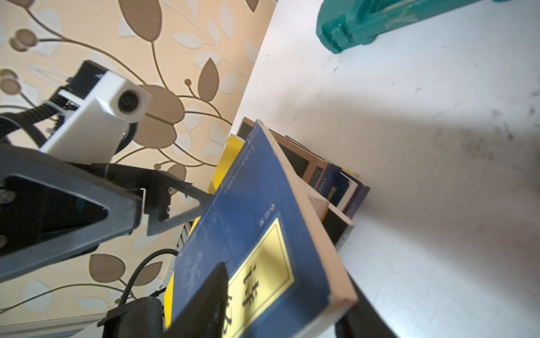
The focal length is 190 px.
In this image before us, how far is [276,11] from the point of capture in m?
0.510

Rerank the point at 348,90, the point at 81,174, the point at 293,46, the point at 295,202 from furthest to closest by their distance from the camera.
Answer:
the point at 293,46 → the point at 348,90 → the point at 81,174 → the point at 295,202

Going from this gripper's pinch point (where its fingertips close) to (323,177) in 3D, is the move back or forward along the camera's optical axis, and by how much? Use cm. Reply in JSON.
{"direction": "forward", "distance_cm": 7.4}

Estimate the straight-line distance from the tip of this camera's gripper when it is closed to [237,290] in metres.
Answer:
0.023

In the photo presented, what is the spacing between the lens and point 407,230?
0.534 ft

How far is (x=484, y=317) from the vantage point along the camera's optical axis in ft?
0.396

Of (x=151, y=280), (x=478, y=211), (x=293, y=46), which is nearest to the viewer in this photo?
(x=478, y=211)

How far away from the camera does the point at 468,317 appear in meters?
0.126

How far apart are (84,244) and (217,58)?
563 mm

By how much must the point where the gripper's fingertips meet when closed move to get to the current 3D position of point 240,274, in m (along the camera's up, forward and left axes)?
(-0.004, 0.007, 0.019)

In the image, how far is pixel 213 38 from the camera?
0.537 meters

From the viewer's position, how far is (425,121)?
174mm

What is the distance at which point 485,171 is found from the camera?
137mm

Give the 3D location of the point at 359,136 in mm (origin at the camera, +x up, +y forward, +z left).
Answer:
(32, 220, -99)

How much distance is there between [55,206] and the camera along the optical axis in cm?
11.8

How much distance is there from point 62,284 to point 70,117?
0.604 m

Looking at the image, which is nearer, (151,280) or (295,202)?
(295,202)

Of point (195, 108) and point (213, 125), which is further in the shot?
point (213, 125)

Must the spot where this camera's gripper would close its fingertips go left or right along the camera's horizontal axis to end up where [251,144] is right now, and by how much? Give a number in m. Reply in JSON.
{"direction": "left", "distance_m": 0.019}

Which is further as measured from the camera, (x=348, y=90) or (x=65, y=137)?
(x=348, y=90)

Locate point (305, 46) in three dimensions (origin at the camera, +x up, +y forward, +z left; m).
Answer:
(0.209, 0.355, -0.059)

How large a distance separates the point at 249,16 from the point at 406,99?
56.8 centimetres

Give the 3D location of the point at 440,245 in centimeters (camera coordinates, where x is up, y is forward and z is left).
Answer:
(-5.7, 14.5, -12.8)

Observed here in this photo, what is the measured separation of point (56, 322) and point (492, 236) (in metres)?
0.877

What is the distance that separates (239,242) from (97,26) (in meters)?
0.567

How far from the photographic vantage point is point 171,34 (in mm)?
483
